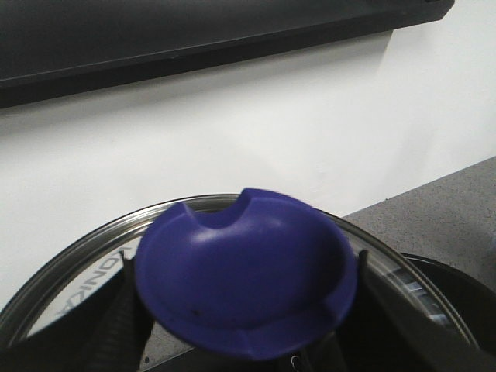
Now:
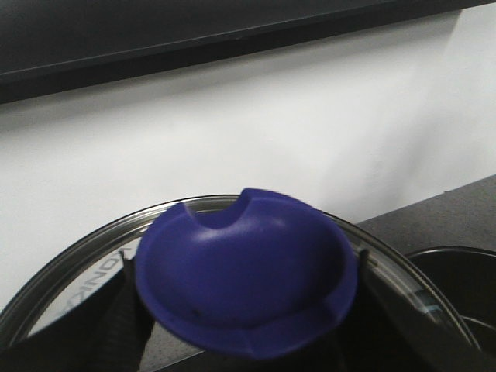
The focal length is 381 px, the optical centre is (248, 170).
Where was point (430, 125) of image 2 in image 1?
[369, 137]
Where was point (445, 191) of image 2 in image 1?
[386, 199]
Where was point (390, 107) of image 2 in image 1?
[331, 119]
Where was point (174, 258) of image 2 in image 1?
on the gripper
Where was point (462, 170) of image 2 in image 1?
[401, 178]
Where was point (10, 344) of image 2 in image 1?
on the gripper
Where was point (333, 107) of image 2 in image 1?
[276, 119]
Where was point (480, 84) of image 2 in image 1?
[414, 97]
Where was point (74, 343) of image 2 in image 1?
on the gripper
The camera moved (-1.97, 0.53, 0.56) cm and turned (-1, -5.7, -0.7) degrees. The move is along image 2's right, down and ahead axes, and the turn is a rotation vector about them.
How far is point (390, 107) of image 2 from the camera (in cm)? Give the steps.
Match in image 1: (331, 119)
Lens distortion: small
With the camera's turn undone = (331, 119) rotated by (1, 5.7, 0.7) degrees = (373, 112)
Disparity in x = 373 - 390 = -17 px
Pixels from centre = 373 - 248 = 125 px
Depth = (focal length * move right - pixels from centre * move ahead) / disparity = (381 * (-1.97) - 125 * 0.56) / (-17) = (-750.57 - 70) / (-17) = -820.57 / (-17) = 48.3 cm
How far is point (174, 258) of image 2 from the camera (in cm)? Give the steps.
Match in image 1: it moves with the camera, so can't triangulate
Depth by eye: about 9.8 cm
